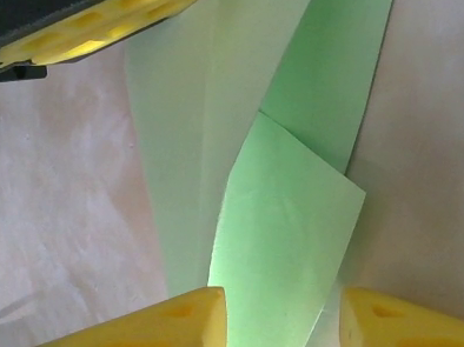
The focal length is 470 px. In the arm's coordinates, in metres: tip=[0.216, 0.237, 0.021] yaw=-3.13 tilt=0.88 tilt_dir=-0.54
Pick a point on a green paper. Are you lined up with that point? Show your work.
Green paper: pixel (290, 209)
Where the gripper would land, going straight down: (323, 294)
Gap right in the image ≈ -0.010 m
Gap up in the image ≈ 0.018 m
Image right, in the arm's axes = (cos(yaw), sin(yaw)) = (cos(-3.13), sin(-3.13)) = (-1.000, -0.012)
Image up, in the arm's axes = (-sin(yaw), cos(yaw)) = (0.012, -1.000)
Move = gap right · image right + gap up · image up = -0.010 · (-1.000, -0.012) + 0.018 · (0.012, -1.000) = (0.010, -0.018) m
Goal = tip + move = (0.216, 0.237) + (0.010, -0.018) = (0.226, 0.219) m
Distance to move = √(0.010² + (-0.018)²) = 0.021 m
Lined up (within 0.02 m)? 0.021 ≥ 0.02, so no
